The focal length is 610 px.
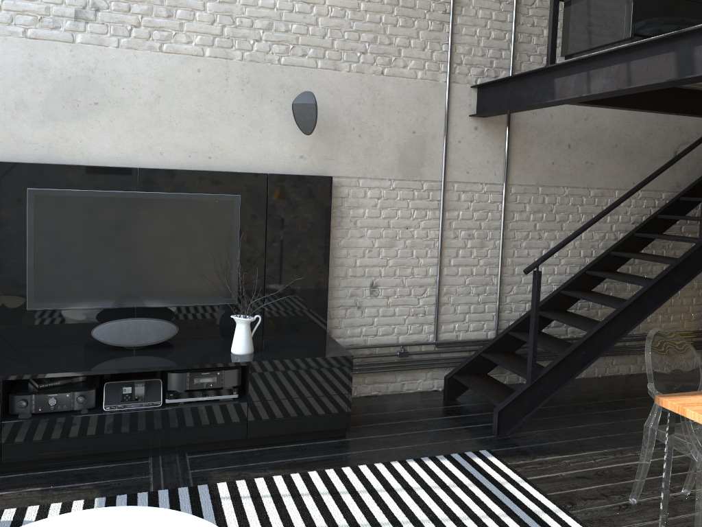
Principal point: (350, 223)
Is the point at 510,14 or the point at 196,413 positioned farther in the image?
the point at 510,14

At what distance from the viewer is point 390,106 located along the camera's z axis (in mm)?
4681

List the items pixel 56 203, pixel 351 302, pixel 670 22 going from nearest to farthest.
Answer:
1. pixel 670 22
2. pixel 56 203
3. pixel 351 302

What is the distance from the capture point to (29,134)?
153 inches

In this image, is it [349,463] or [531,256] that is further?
[531,256]

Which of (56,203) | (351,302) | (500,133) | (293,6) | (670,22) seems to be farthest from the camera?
(500,133)

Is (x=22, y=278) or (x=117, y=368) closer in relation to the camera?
(x=117, y=368)

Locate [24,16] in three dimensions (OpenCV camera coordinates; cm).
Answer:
(-206, -131, 383)

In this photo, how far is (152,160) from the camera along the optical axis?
4.14 meters

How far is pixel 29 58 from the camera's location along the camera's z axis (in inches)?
152

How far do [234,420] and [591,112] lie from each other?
3896 mm

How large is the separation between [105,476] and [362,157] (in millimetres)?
2717

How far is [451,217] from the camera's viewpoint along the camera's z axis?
16.2 ft

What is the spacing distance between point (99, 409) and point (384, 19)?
3332 mm

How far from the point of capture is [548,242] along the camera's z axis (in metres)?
5.27

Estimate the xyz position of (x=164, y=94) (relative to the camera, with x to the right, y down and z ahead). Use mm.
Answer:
(-1267, -882, 4131)

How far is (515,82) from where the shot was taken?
174 inches

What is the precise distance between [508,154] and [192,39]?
2635 mm

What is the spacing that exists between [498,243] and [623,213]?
1333 millimetres

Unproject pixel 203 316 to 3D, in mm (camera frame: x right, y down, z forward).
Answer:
(-1029, 648, 4247)

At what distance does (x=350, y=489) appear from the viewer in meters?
3.32

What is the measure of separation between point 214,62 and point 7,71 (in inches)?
50.7

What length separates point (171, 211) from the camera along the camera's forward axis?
13.3 feet
